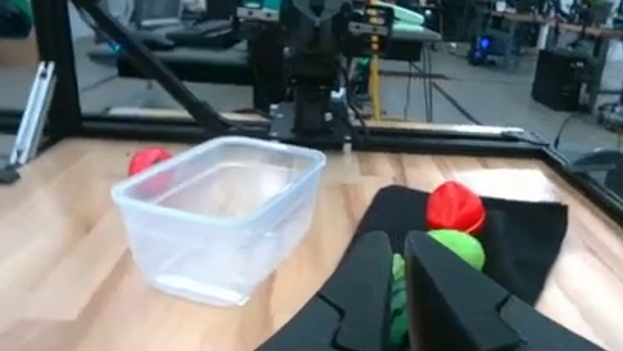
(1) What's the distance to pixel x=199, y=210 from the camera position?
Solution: 47.2 cm
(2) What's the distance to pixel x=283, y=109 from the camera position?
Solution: 81.8 cm
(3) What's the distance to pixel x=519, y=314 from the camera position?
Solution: 6.7 cm
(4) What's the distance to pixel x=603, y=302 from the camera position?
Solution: 40.6 cm
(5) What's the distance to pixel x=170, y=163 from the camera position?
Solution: 42.7 cm
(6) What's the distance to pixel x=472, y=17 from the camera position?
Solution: 504.2 cm
